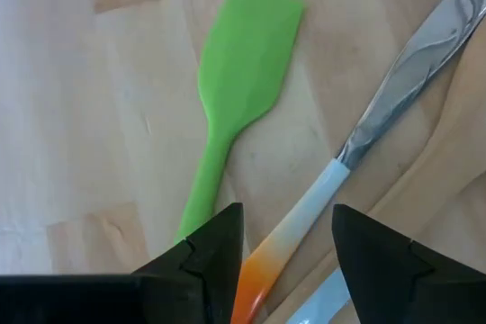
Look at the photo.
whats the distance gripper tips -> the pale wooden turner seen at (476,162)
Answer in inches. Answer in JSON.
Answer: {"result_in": 3.5}
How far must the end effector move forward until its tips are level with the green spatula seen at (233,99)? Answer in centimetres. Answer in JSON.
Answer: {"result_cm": 3.7}
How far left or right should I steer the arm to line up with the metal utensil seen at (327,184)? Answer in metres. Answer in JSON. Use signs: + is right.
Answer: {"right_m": 0.018}
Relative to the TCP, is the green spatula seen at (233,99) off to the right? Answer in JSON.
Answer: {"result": false}
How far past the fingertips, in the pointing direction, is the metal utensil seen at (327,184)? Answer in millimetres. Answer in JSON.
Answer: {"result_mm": 22}
